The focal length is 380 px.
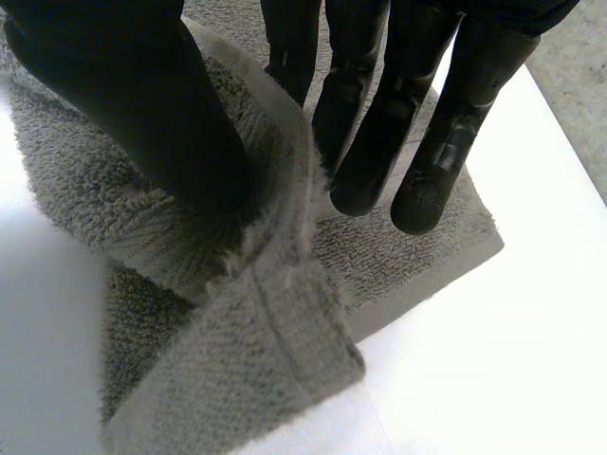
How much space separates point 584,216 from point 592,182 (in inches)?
2.88

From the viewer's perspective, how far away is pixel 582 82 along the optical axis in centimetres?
52.1

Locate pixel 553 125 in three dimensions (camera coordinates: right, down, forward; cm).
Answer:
(37.1, -14.5, 54.1)

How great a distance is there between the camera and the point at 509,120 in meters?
0.495

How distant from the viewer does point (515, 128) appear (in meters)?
0.495

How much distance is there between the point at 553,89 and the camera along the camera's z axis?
54.8 cm

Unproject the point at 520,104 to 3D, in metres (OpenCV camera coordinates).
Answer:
(0.308, -0.168, 0.518)

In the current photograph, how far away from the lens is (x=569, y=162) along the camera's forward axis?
1.729 ft

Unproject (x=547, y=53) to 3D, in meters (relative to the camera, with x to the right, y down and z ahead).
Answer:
(0.364, -0.251, 0.544)

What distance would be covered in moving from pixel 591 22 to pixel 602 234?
0.944ft

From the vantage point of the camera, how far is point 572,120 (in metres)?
0.540

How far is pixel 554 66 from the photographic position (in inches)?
21.31

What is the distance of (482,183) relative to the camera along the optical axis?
1.402 ft

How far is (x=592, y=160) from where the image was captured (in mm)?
532
